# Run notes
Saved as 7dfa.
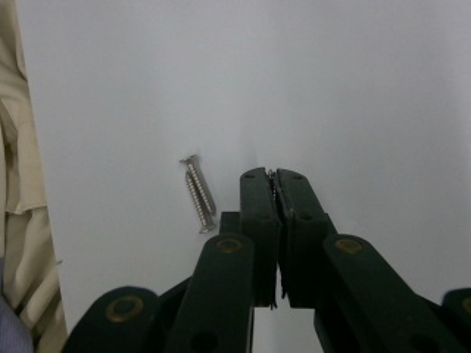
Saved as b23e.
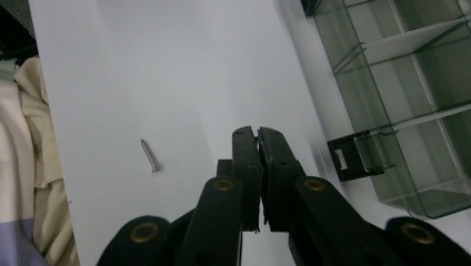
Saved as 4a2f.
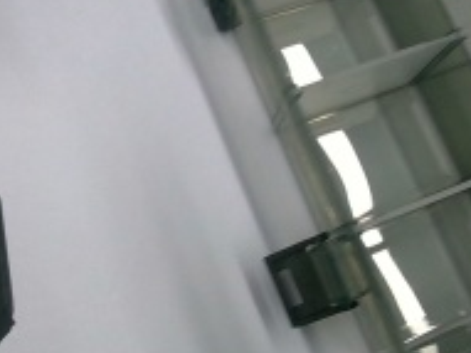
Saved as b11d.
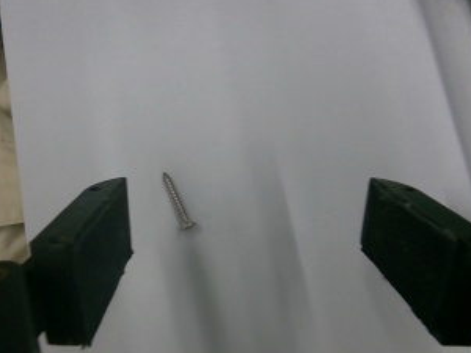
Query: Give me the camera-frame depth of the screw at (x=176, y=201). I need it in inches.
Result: 5.3 inches
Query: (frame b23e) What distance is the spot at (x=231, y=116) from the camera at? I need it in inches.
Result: 6.7 inches
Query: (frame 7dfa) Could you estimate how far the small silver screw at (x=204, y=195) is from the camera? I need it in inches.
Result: 5.0 inches
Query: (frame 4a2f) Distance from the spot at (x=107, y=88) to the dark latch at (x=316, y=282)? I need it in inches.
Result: 4.4 inches
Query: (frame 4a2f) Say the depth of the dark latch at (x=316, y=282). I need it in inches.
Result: 7.2 inches
